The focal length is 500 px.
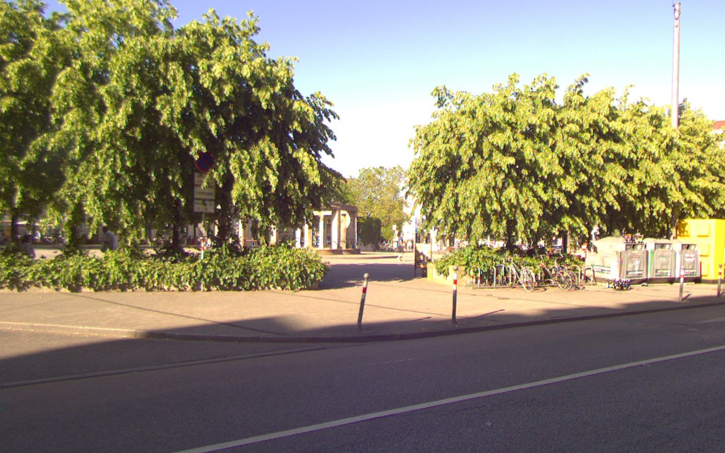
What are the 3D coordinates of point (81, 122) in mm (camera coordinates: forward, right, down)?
(12560, -6856, -2451)

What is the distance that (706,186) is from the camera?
19.9 metres

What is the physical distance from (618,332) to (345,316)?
496 centimetres

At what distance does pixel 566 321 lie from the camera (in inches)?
383

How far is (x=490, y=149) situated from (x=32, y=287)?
13.2 metres

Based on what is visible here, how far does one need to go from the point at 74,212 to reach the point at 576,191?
15477 millimetres

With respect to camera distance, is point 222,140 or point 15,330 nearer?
point 15,330

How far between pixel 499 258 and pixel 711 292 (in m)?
6.29

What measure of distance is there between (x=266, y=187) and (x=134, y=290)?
422cm

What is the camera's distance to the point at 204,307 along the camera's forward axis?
1042cm

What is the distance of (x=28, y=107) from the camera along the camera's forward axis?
12.4 m

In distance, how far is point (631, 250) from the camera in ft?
54.7

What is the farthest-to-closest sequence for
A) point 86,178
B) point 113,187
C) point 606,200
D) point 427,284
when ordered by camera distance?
point 606,200
point 427,284
point 113,187
point 86,178

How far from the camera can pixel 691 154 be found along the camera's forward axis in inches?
781

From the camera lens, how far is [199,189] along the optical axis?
13.7 m

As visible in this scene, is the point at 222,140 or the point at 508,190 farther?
the point at 508,190

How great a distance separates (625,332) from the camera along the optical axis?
26.6ft

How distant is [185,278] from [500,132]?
10.0 meters

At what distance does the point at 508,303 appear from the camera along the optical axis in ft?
37.6

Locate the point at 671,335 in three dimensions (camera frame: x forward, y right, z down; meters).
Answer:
(7.71, 4.96, 1.68)

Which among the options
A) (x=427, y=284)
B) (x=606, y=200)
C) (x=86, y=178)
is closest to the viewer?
(x=86, y=178)

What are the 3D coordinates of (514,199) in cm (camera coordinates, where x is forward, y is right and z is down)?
(1502, 467, -81)
